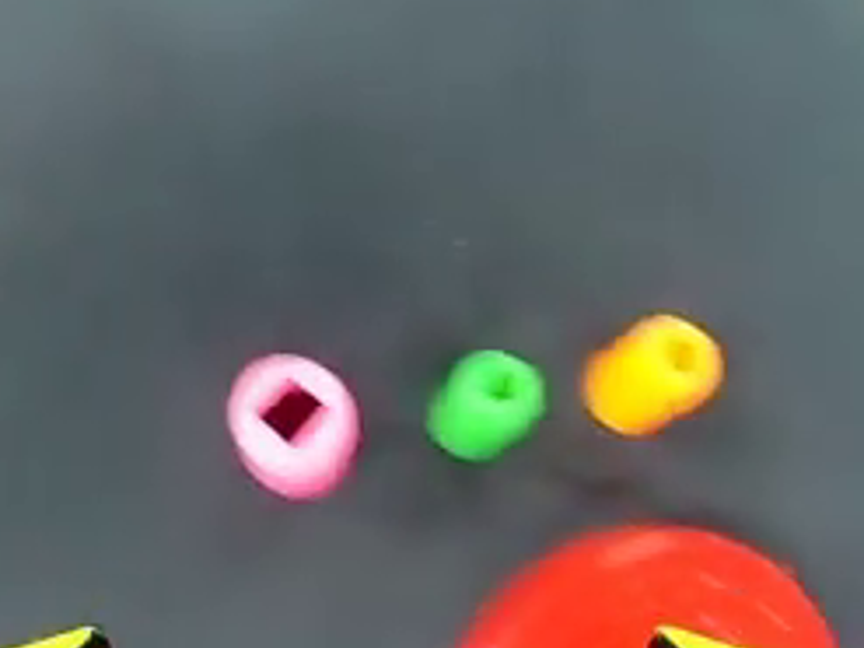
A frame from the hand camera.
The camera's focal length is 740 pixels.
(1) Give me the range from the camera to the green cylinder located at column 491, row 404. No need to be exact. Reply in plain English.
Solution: Its depth is about 226 millimetres.
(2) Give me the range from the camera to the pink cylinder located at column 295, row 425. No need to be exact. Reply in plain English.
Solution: Its depth is about 231 millimetres.
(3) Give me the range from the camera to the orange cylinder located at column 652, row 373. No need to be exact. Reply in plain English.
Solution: Its depth is about 242 millimetres.
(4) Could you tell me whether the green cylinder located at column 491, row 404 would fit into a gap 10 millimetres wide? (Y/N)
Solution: N
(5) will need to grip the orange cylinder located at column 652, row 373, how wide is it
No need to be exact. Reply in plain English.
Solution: Probably around 35 millimetres.
